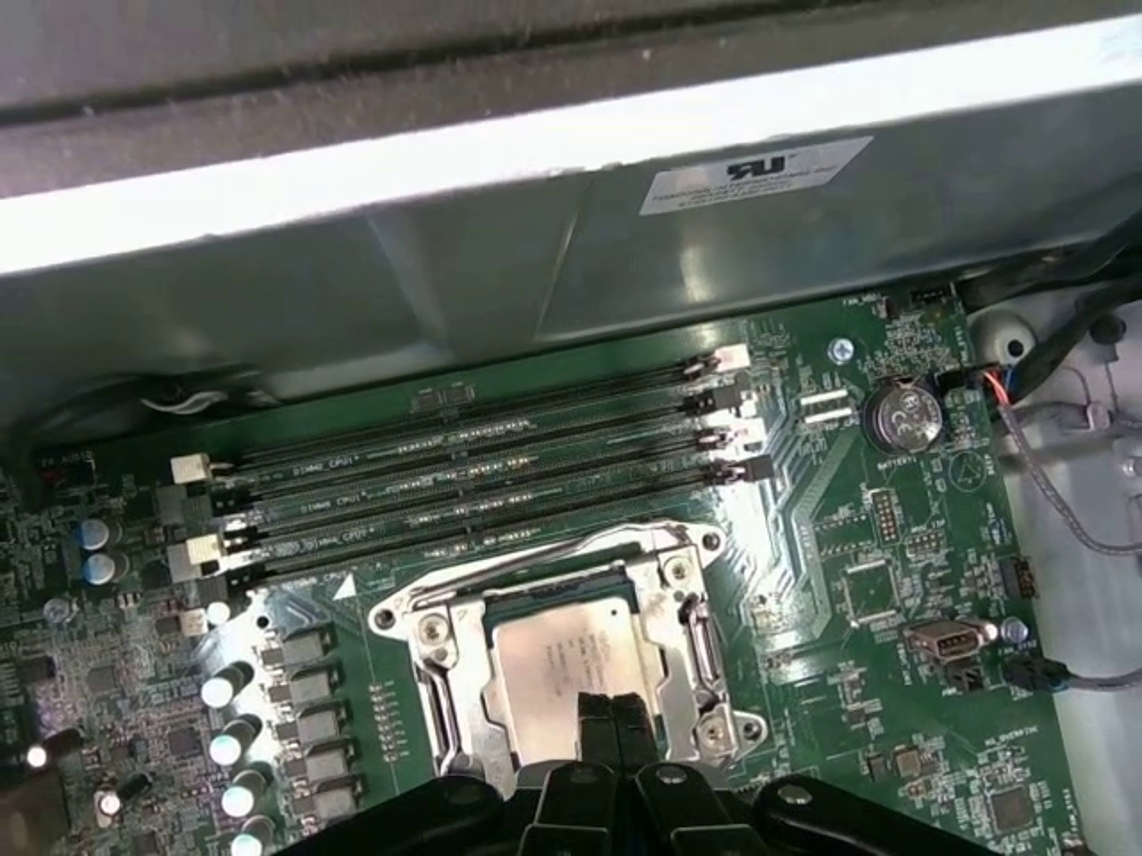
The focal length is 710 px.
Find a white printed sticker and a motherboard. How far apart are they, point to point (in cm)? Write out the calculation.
White printed sticker: pixel (746, 177), depth ≈ 9.9 cm
Motherboard: pixel (288, 614), depth ≈ 19.1 cm
Gap in the image plane ≈ 13.3 cm
Depth gap = 19.1 - 9.9 = 9.2 cm
Straight-line distance = √(gap in the image plane² + depth gap²) = √(13.3² + 9.2²) = 16.2 cm
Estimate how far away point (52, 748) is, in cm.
17.5
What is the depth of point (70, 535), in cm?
18.6
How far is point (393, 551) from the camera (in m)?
0.192
